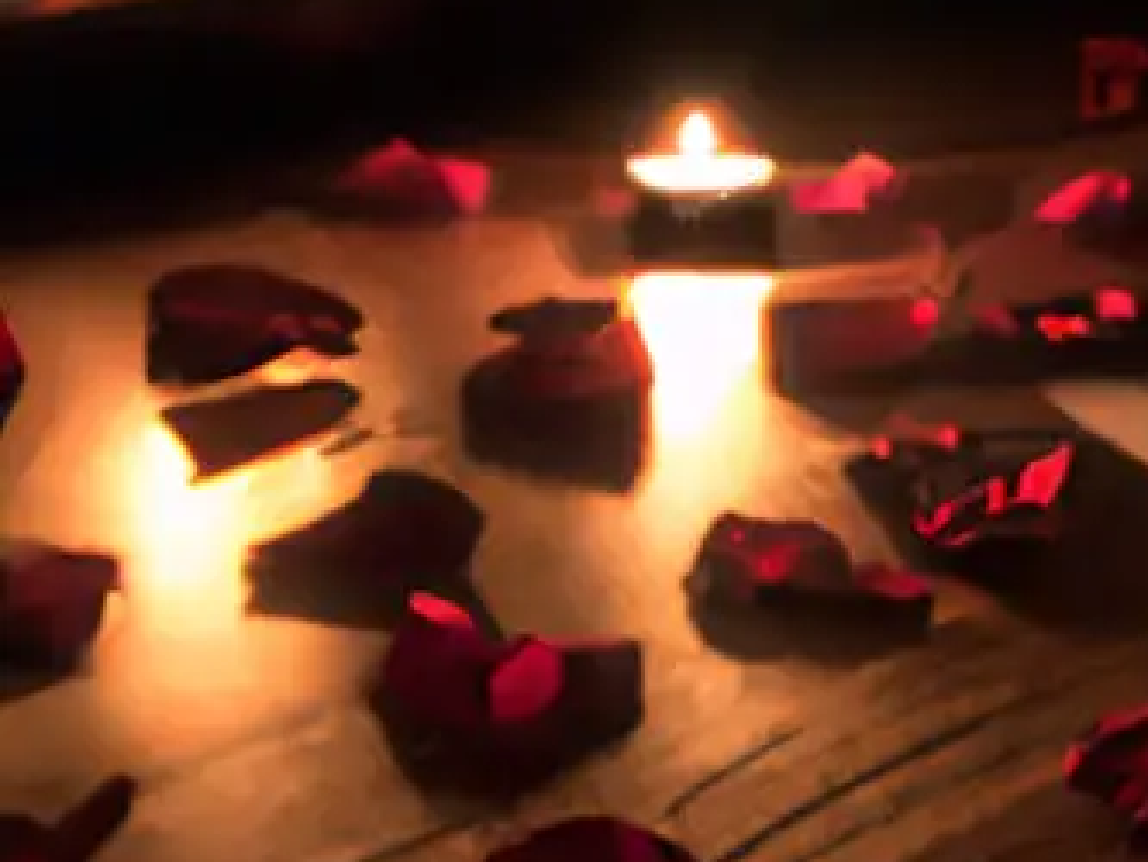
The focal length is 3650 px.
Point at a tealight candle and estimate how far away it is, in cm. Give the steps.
Location: (701, 201)
Opposite edges: (625, 163), (773, 232)
Size in the image = √((773 − 625)² + (232 − 163)²) = 163 px
Actual size ≈ 4.0 cm
Depth = focal length × actual size ÷ size in the image = 3650 × 4.0 ÷ 163 = 89.6 cm
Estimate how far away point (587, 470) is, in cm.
73.4
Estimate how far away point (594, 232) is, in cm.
90.8
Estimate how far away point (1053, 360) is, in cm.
79.6
